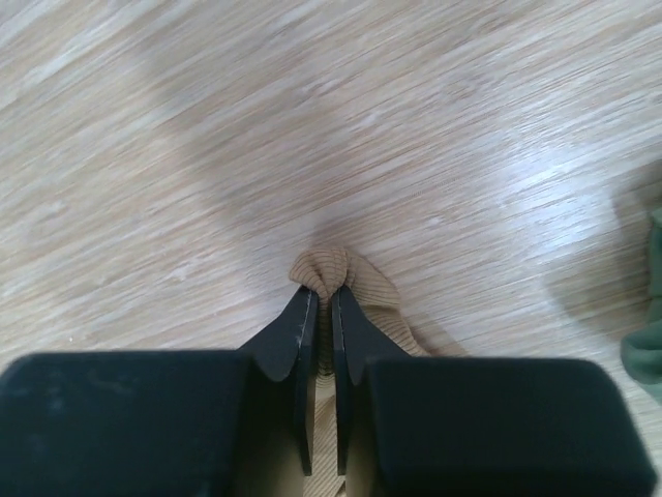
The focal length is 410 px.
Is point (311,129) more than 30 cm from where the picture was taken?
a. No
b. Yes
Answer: a
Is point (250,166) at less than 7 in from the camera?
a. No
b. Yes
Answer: b
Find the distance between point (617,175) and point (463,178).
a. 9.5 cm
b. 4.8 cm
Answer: b
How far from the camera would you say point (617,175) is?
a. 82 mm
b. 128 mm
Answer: b
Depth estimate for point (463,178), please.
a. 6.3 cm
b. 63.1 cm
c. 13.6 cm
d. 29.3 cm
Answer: c
